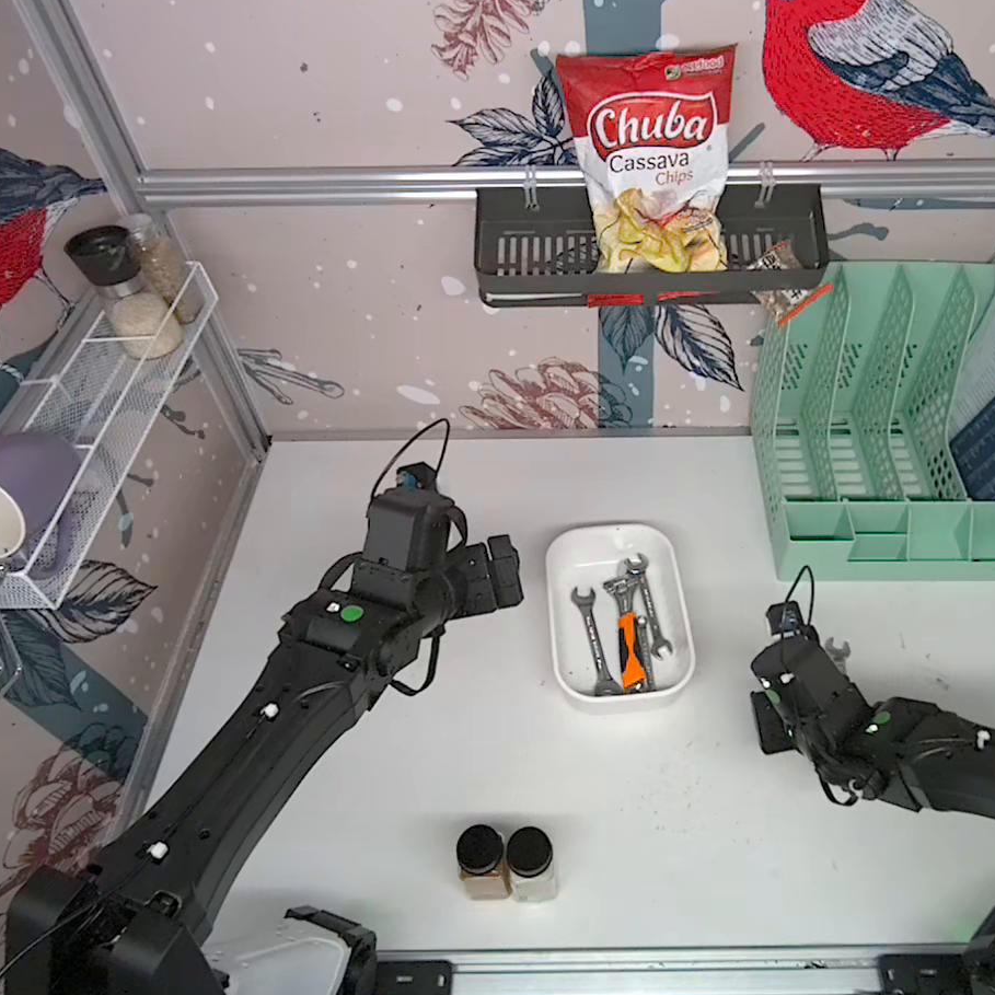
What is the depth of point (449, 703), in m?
0.973
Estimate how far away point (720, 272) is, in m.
0.905
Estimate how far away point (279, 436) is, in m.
1.265
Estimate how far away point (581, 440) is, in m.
1.271
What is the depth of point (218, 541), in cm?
117.8
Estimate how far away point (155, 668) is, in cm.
101.0
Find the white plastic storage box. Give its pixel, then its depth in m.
(582, 555), 1.062 m
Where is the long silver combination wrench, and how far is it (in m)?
(606, 684), 0.960 m
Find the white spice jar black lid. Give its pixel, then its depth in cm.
(532, 875), 74.0 cm
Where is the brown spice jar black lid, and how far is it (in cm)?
(481, 848), 75.0 cm
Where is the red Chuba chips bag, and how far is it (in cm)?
(658, 186), 85.7 cm
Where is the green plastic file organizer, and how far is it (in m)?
(859, 482), 1.169 m
